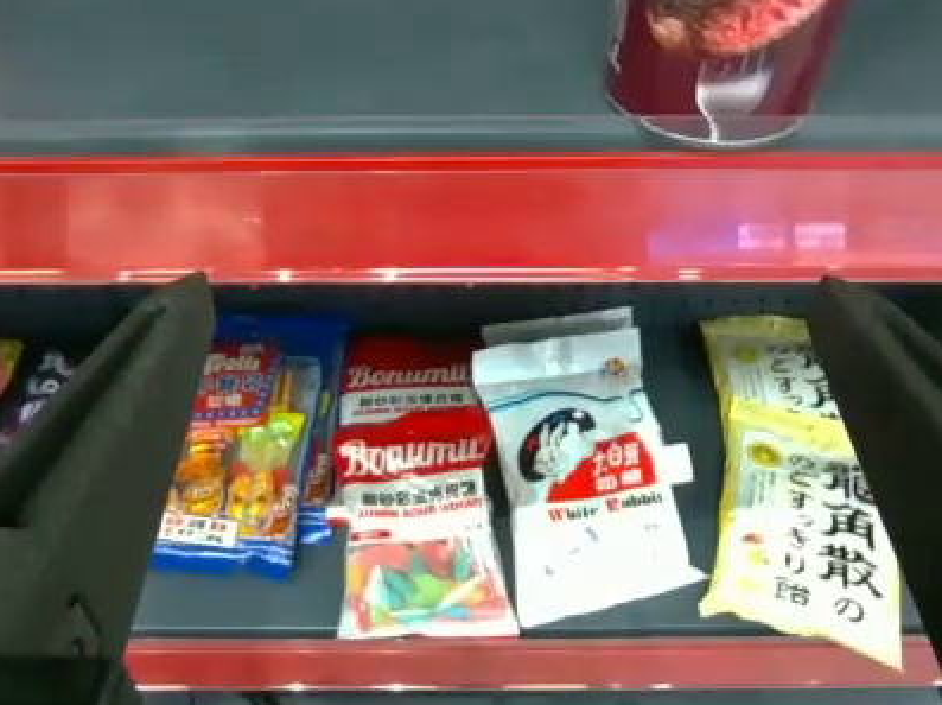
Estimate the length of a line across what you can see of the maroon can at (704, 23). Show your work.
Physical span: about 6.0 cm
Opposite edges: (613, 23), (836, 23)
Apparent span = 836 - 613 = 223 px
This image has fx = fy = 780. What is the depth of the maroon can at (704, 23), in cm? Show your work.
Depth = focal length * physical span / apparent span = 780 * 6.0 / 223 = 21.0 cm
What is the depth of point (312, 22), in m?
0.295
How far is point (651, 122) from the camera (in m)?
0.238
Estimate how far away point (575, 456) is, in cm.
59.9
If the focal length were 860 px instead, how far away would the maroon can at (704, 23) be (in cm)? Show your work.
Depth = focal length * physical span / apparent span = 860 * 6.0 / 223 = 23.1 cm
